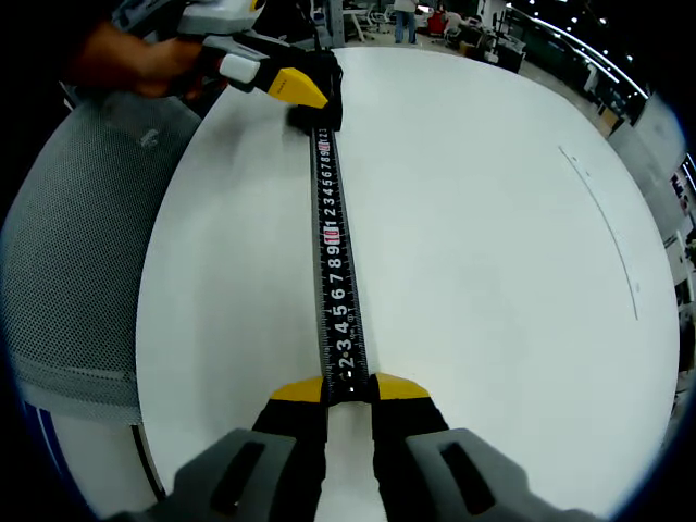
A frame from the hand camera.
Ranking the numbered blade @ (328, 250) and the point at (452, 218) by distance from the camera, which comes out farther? point at (452, 218)
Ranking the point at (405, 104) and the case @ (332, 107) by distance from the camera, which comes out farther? point at (405, 104)
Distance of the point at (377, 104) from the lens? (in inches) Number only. 9.4
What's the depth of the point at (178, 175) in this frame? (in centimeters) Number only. 21.0
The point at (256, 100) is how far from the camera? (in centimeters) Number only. 26.9
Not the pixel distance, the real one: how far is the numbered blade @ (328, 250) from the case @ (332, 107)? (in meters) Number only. 0.154
